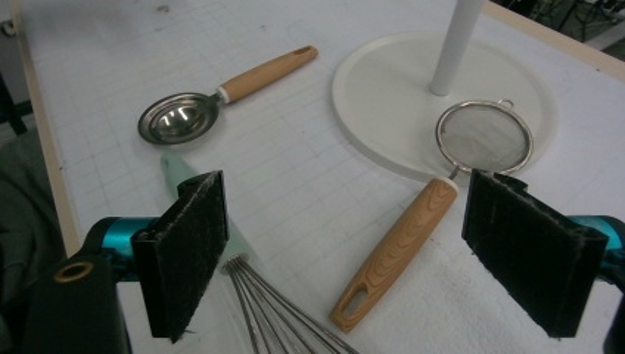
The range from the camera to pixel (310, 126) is 30.1 cm.
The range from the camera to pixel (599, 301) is 20.3 cm.
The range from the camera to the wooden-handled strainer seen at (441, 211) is 21.2 cm.
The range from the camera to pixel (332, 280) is 21.6 cm.
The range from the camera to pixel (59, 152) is 29.3 cm.
